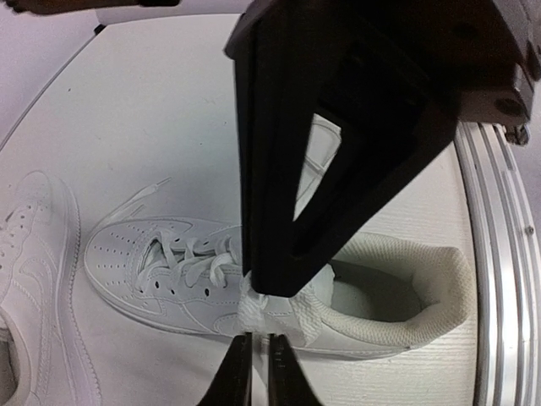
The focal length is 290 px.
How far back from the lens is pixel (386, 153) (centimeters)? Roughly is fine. Depth: 8 centimetres.
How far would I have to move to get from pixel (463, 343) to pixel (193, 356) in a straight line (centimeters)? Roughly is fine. Around 24 centimetres, point to point.
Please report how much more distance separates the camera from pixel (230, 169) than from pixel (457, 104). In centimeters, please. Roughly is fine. My estimate is 24 centimetres.
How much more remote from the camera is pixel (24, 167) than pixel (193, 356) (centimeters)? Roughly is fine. Around 12 centimetres deeper.
